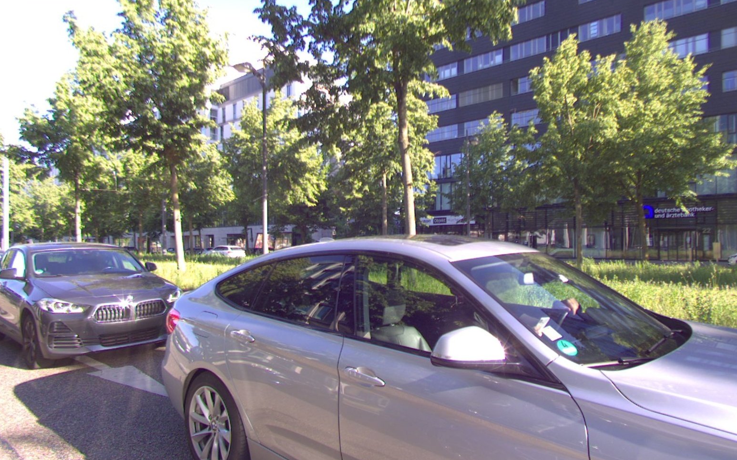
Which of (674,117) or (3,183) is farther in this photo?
(3,183)

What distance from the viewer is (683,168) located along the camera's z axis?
24237 mm

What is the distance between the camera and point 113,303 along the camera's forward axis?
224 inches

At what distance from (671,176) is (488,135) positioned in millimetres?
12135

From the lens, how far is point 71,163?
2232cm

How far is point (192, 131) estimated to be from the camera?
1568cm

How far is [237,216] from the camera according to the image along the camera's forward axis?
54647 millimetres

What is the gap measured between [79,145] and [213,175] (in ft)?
55.1

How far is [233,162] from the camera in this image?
3209cm

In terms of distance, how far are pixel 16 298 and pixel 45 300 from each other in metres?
0.85

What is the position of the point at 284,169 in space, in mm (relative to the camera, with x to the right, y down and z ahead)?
(-5248, -3695, 29748)

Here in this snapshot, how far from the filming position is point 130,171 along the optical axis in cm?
4271

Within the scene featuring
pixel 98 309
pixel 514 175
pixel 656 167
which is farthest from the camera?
pixel 514 175

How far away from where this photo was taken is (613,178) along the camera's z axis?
2625 cm

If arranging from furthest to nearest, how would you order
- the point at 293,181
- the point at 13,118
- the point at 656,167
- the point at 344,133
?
the point at 293,181, the point at 656,167, the point at 13,118, the point at 344,133

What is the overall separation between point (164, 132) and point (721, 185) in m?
39.1

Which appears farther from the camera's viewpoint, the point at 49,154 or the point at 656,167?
the point at 656,167

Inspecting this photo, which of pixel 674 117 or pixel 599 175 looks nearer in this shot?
pixel 674 117

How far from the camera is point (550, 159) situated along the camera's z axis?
18533mm

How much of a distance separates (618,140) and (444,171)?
3767 centimetres

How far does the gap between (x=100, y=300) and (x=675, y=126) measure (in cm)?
2772

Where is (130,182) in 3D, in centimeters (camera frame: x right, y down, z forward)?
(-2094, -403, 4199)

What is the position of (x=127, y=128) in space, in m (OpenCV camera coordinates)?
(-8.31, -3.41, 16.46)
